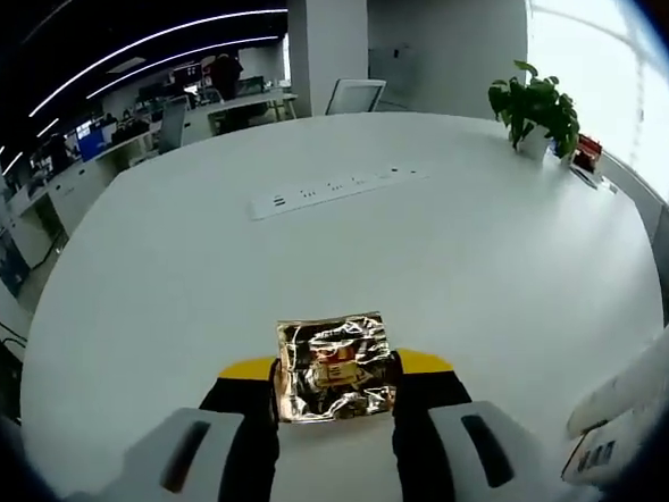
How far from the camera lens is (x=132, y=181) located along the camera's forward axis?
462 mm

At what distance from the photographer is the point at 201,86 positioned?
10.303 ft

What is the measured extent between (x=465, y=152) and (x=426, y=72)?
100.67 inches

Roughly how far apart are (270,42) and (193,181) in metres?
6.089

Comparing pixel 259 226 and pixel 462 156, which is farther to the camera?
pixel 462 156

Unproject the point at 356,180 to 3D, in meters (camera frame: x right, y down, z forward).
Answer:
(0.033, -0.108, 0.355)

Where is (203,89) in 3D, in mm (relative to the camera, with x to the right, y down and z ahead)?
(-2248, -2771, 2982)

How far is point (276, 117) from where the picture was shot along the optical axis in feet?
9.090

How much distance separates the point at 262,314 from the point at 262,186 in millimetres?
231

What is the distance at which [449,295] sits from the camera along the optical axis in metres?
0.191

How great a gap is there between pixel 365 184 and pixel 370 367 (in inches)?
11.27

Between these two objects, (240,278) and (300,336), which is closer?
(300,336)

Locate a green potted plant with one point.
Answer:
(536, 107)

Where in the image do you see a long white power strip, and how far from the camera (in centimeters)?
[336,187], 33.7 centimeters

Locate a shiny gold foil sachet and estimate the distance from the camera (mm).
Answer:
[335, 366], 106 mm

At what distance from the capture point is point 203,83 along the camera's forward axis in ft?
10.211

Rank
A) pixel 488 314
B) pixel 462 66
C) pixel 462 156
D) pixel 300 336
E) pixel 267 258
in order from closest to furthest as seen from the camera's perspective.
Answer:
1. pixel 300 336
2. pixel 488 314
3. pixel 267 258
4. pixel 462 156
5. pixel 462 66

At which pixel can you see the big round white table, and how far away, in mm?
(416, 257), 227 mm

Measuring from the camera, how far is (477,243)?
0.240 metres

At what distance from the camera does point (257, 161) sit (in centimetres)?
43.8

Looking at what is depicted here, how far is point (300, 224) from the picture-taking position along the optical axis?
272mm
